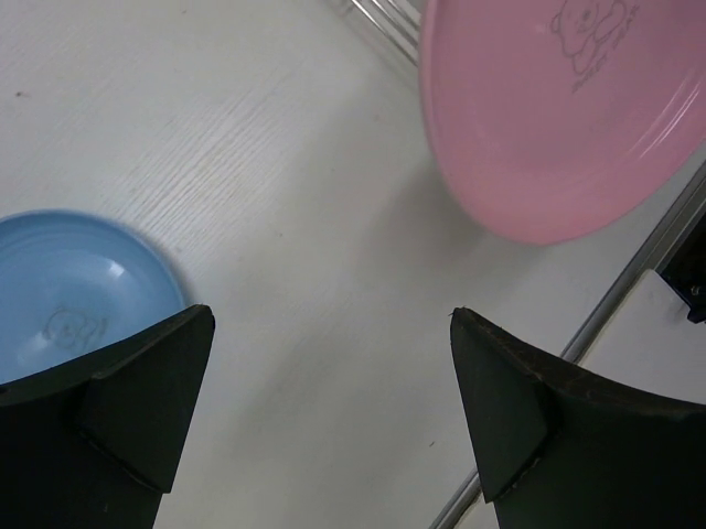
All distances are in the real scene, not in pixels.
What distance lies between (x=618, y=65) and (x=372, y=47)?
0.243 metres

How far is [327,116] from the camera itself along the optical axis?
1.297ft

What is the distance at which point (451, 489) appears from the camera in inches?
16.62

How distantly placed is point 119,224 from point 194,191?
0.068 m

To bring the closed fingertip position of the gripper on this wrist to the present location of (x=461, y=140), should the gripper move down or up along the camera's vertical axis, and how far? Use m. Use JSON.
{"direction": "up", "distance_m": 0.071}

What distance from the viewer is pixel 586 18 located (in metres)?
0.194

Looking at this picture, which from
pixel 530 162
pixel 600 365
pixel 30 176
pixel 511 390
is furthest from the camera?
pixel 600 365

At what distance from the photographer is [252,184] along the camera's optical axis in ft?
1.258

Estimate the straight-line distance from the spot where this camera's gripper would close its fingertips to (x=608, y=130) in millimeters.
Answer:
186

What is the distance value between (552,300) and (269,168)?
12.15 inches

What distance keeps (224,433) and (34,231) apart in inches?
9.03

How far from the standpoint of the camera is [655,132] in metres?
0.229

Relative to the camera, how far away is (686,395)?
0.467 m

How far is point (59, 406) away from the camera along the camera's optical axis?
0.072 meters

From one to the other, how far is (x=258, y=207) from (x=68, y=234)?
155mm

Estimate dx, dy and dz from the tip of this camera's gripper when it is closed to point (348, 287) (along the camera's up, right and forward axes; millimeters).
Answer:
(0, 8, 251)

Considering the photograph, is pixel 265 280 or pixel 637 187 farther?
pixel 265 280

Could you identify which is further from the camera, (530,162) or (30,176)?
(30,176)

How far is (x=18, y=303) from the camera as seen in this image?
0.347 meters

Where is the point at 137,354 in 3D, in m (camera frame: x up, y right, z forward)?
(-0.020, -0.047, 0.098)

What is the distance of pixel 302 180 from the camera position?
39.2cm

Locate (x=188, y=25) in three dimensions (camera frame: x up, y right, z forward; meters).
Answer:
(0.211, -0.136, 0.372)

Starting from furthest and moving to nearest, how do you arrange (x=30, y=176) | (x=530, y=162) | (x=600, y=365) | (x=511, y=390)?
(x=600, y=365) > (x=30, y=176) > (x=530, y=162) > (x=511, y=390)

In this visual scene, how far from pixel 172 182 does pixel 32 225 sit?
0.113 meters

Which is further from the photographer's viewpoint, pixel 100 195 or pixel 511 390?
pixel 100 195

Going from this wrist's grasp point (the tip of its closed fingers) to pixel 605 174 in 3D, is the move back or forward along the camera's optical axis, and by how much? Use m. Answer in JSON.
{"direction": "forward", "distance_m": 0.081}

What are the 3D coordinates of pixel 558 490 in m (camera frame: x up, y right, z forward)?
(-0.038, 0.036, 0.072)
